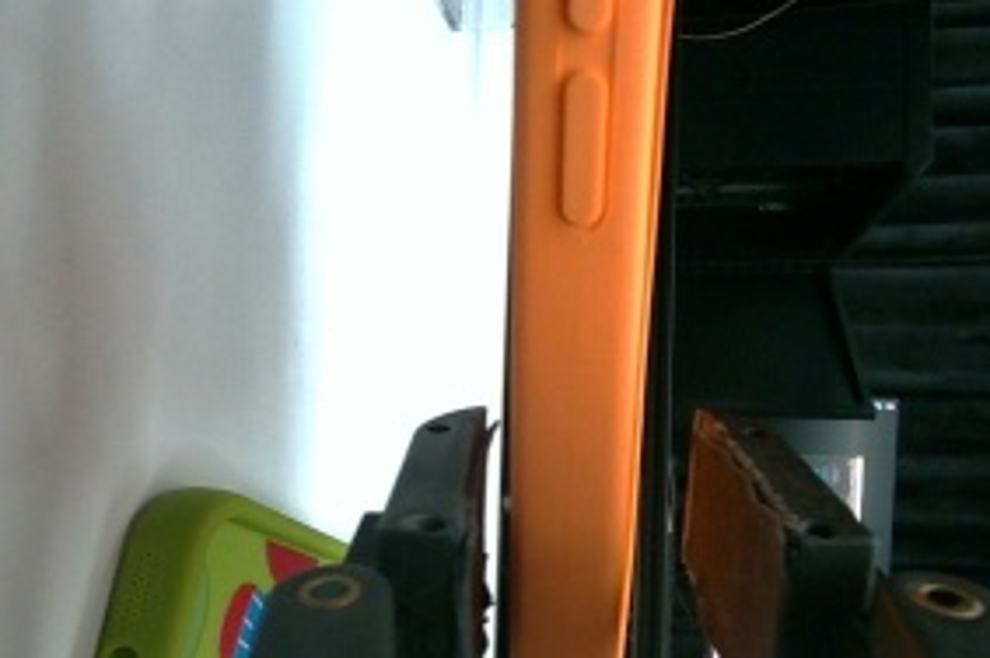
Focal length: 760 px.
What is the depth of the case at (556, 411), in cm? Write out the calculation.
Physical size ≈ 1.4 cm
Endpoints: (509, 410), (641, 414)
Apparent size = sqrt((641 - 509)^2 + (414 - 410)^2) = 132 px
Depth = focal length * physical size / apparent size = 760 * 1.4 / 132 = 8.1 cm
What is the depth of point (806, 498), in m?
0.079
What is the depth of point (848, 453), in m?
1.128
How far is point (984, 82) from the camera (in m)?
1.348
